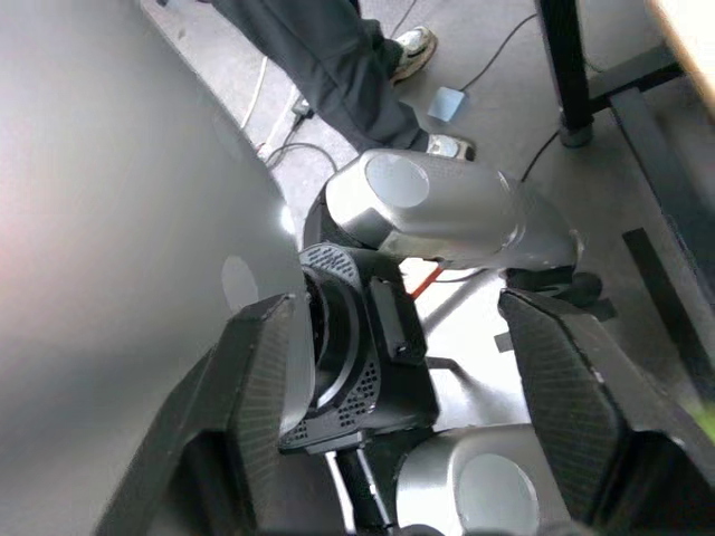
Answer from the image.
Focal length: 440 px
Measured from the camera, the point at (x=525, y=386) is 9.9 centimetres away.
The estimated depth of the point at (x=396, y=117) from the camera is 92.3 centimetres.
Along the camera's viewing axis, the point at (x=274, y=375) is 8.5 centimetres out.
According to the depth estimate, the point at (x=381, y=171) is 35.2 centimetres from the camera.
